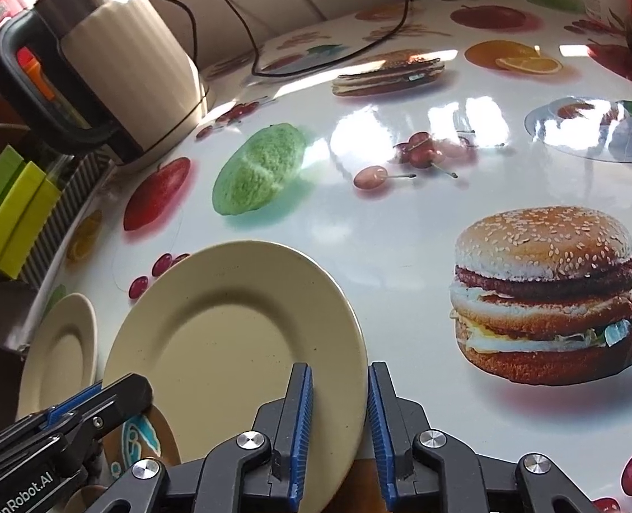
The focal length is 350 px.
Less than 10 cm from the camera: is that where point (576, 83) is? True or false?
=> false
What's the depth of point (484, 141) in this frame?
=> Roughly 17.0 cm from the viewpoint.
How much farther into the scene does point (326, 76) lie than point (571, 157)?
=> Roughly 13.8 cm.
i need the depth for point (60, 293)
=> That's 28.1 cm.
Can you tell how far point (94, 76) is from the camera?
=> 24.1 cm.
